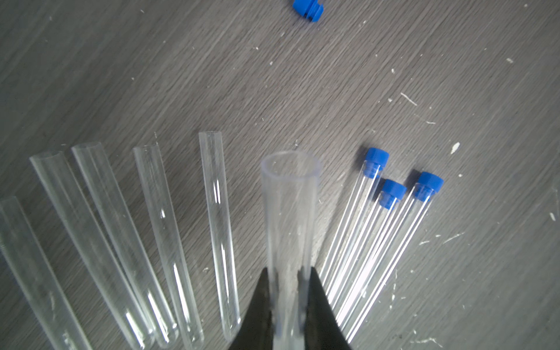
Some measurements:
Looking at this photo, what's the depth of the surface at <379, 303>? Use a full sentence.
Looking through the camera, the surface at <379, 303> is about 169 millimeters away.
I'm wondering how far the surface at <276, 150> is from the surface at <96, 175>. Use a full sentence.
The surface at <276, 150> lies at a distance from the surface at <96, 175> of about 133 millimeters.
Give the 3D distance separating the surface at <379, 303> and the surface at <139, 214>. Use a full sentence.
As the crow flies, the surface at <379, 303> to the surface at <139, 214> is 208 millimeters.
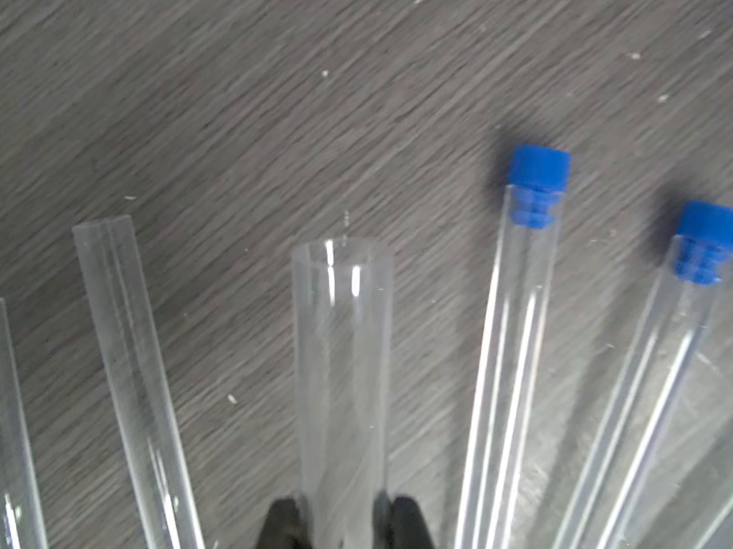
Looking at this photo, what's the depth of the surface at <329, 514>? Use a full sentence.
Looking through the camera, the surface at <329, 514> is about 89 millimeters away.
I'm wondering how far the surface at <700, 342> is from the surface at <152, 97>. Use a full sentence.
The surface at <700, 342> lies at a distance from the surface at <152, 97> of about 177 millimeters.
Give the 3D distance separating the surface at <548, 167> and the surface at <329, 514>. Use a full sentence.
As the crow flies, the surface at <548, 167> to the surface at <329, 514> is 102 millimeters.
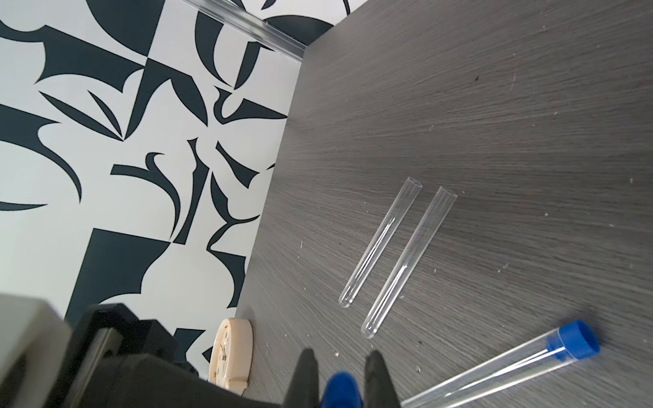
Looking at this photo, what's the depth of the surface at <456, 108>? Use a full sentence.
Looking through the camera, the surface at <456, 108> is about 275 millimeters away.
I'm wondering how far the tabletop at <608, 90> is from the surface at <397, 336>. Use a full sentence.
The tabletop at <608, 90> lies at a distance from the surface at <397, 336> of about 227 millimeters.
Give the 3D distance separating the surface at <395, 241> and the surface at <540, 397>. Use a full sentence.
As the crow flies, the surface at <395, 241> to the surface at <540, 397> is 159 millimeters.
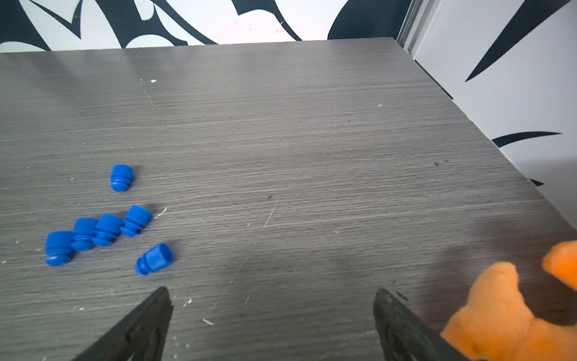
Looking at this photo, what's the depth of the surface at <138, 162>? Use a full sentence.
Looking through the camera, the surface at <138, 162> is about 205 millimeters away.
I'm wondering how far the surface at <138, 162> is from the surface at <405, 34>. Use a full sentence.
The surface at <138, 162> lies at a distance from the surface at <405, 34> of about 503 millimeters.
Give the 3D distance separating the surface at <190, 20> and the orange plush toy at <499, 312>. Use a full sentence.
As the crow flies, the surface at <190, 20> to the orange plush toy at <499, 312> is 505 millimeters.
